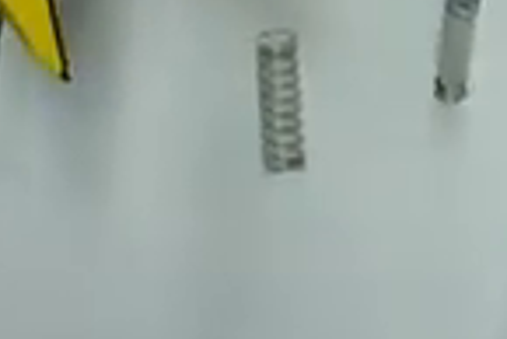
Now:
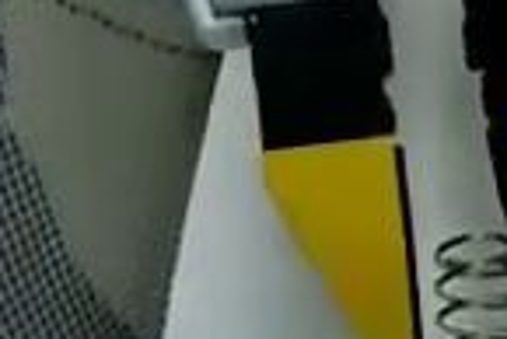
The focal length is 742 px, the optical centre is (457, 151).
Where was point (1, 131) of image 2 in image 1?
out of view
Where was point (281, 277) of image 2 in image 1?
[45, 172]
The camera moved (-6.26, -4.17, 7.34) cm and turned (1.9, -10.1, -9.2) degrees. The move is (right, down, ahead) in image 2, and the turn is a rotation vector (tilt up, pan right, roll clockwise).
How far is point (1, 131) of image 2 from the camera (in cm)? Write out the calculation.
In image 1: out of view, so can't triangulate
Estimated depth ~ 19.1 cm
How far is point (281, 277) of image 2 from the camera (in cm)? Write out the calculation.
In image 1: (45, 172)
Lens distortion: too large to triangulate
Estimated depth ~ 21.1 cm
